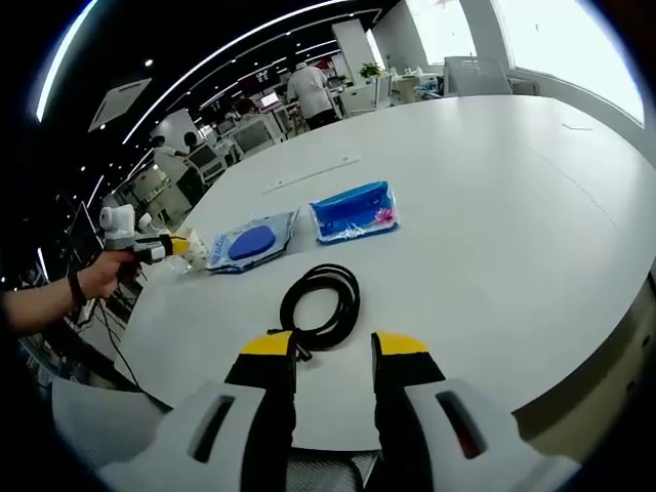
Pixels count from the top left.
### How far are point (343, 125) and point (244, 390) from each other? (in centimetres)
approx. 102.4 centimetres

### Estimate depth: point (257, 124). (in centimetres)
approx. 205.4 centimetres

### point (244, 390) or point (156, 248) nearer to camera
point (244, 390)

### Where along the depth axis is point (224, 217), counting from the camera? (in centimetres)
approx. 58.6 centimetres

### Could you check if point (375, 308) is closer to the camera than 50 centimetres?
yep

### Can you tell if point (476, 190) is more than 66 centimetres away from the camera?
nope

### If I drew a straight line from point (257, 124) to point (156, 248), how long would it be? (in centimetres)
approx. 225.4 centimetres

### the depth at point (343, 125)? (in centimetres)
approx. 89.4 centimetres

